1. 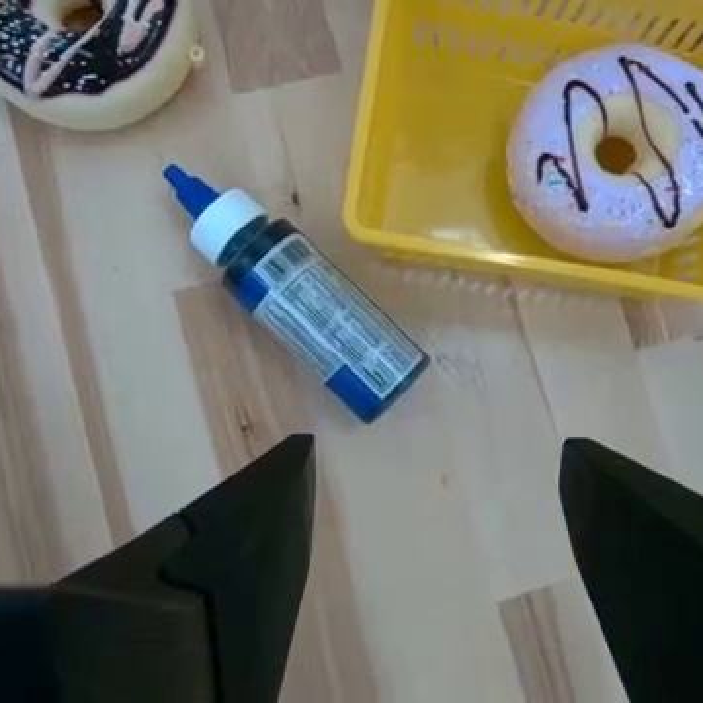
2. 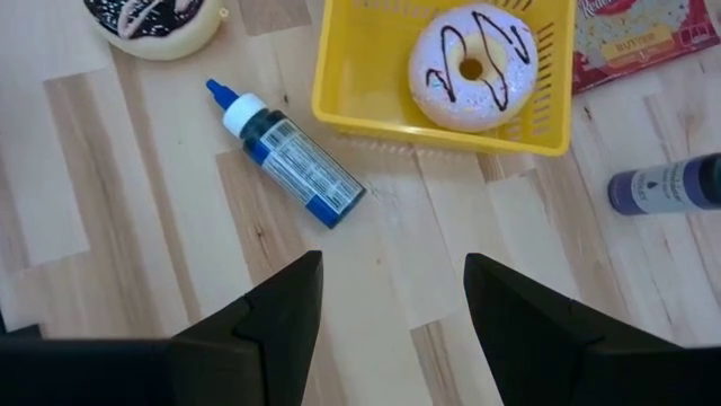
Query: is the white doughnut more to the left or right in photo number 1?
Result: right
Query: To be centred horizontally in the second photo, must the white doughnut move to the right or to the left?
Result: left
